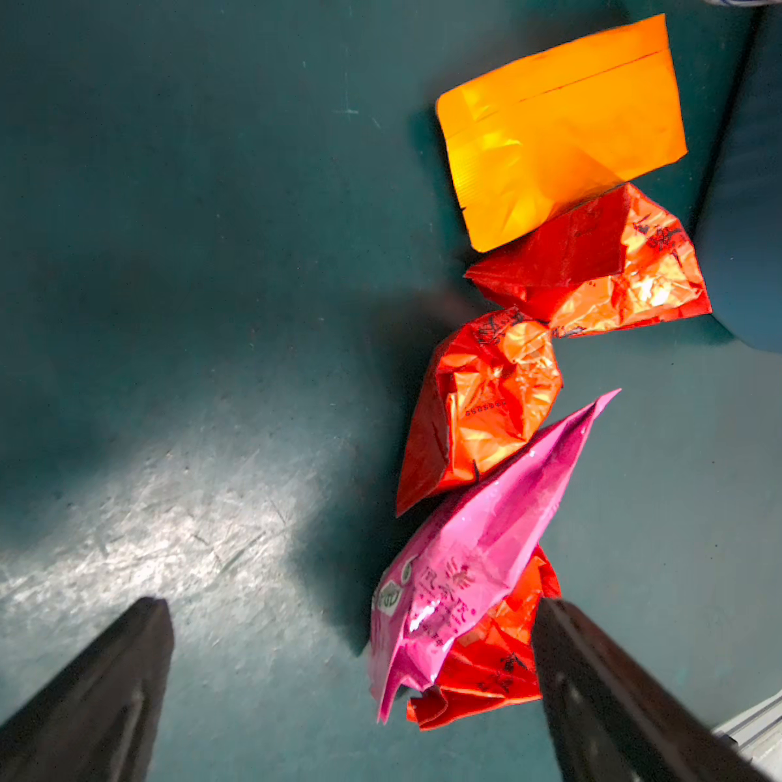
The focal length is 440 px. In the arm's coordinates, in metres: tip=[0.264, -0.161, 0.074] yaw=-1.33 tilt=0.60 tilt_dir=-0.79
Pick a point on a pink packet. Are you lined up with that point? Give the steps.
Pink packet: at (462, 560)
Going straight down, the gripper lands at: (259, 507)
Gap right in the image ≈ 0.059 m
Gap up in the image ≈ -0.017 m
Image right, in the arm's axes = (cos(yaw), sin(yaw)) = (cos(-1.33), sin(-1.33)) = (0.238, -0.971)
Image up, in the arm's axes = (-sin(yaw), cos(yaw)) = (0.971, 0.238)
Move = gap right * image right + gap up * image up = 0.059 * (0.238, -0.971) + (-0.017) * (0.971, 0.238) = (-0.002, -0.061) m
Target = tip + move = (0.264, -0.161) + (-0.002, -0.061) = (0.262, -0.222) m
Length of the move = sqrt((-0.002)^2 + (-0.061)^2) = 0.061 m
Lined up (within 0.02 m)? 0.061 >= 0.02, so no
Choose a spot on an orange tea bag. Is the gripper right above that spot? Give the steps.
Orange tea bag: at (566, 123)
Going straight down, the gripper lands at: (259, 507)
Gap right in the image ≈ 0.117 m
Gap up in the image ≈ 0.129 m
Image right, in the arm's axes = (cos(yaw), sin(yaw)) = (cos(-1.33), sin(-1.33)) = (0.238, -0.971)
Image up, in the arm's axes = (-sin(yaw), cos(yaw)) = (0.971, 0.238)
Move = gap right * image right + gap up * image up = 0.117 * (0.238, -0.971) + 0.129 * (0.971, 0.238) = (0.153, -0.083) m
Target = tip + move = (0.264, -0.161) + (0.153, -0.083) = (0.417, -0.244) m
Length of the move = sqrt(0.153^2 + (-0.083)^2) = 0.174 m
Lined up (within 0.02 m)? 0.174 >= 0.02, so no
